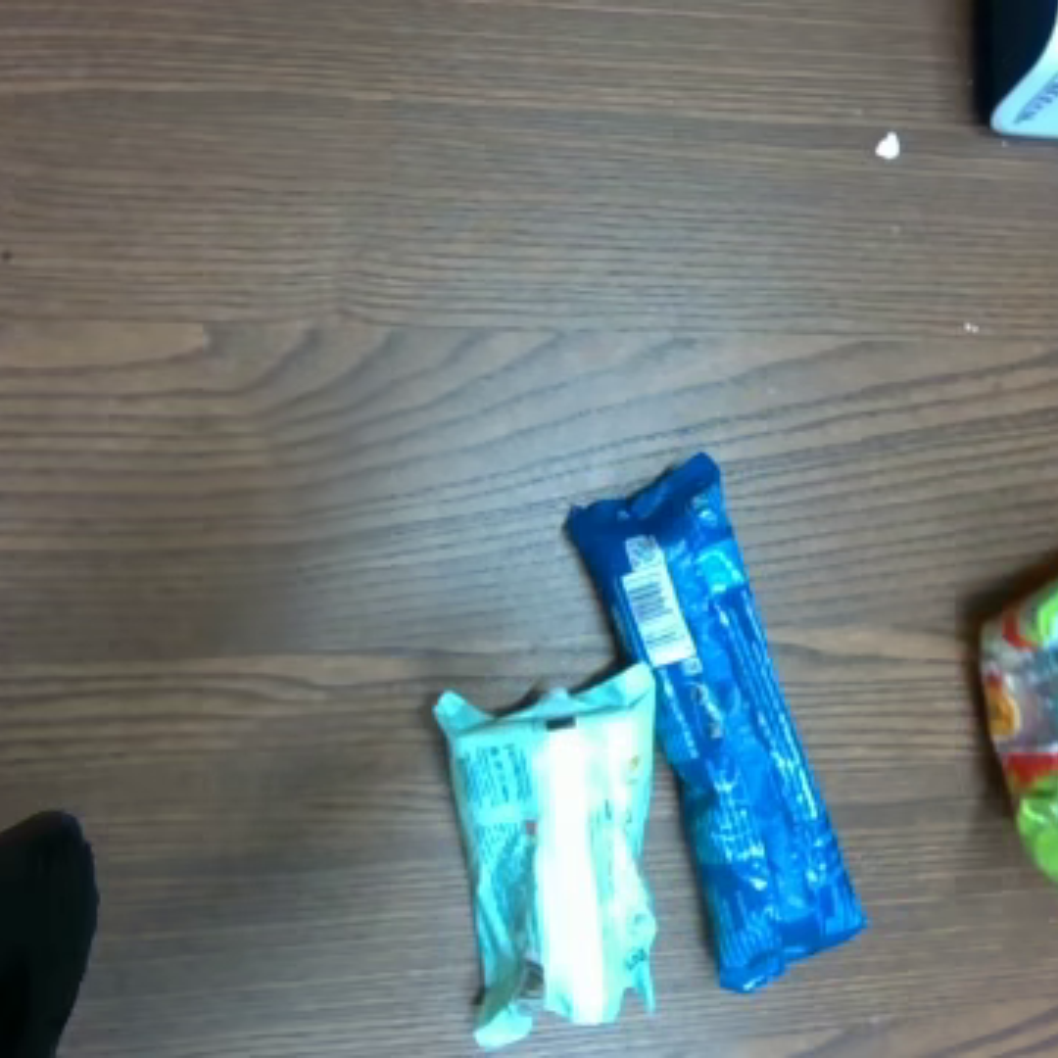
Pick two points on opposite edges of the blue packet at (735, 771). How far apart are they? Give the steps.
Physical size ≈ 18.6 cm
Edges: (641, 493), (799, 958)
Size in pixels = √((799 − 641)² + (958 − 493)²) = 491 px
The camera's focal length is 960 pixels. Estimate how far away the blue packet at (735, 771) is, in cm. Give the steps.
Depth = focal length × physical size ÷ size in pixels = 960 × 18.6 ÷ 491 = 36.4 cm
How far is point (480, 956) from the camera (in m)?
0.36
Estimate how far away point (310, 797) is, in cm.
35.2
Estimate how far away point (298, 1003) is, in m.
0.35
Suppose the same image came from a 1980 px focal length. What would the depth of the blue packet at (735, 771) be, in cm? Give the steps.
Depth = focal length × physical size ÷ size in pixels = 1980 × 18.6 ÷ 491 = 75.0 cm
